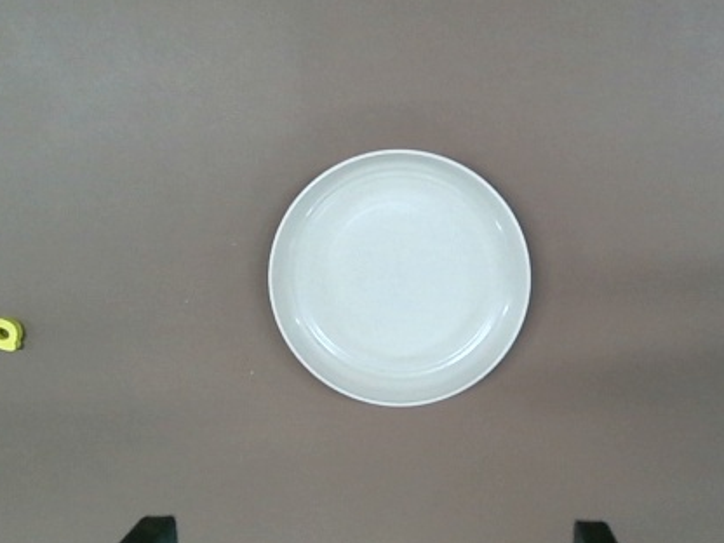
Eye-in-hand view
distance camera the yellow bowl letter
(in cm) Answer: about 54 cm
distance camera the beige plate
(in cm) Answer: about 53 cm
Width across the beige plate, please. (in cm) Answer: about 20 cm
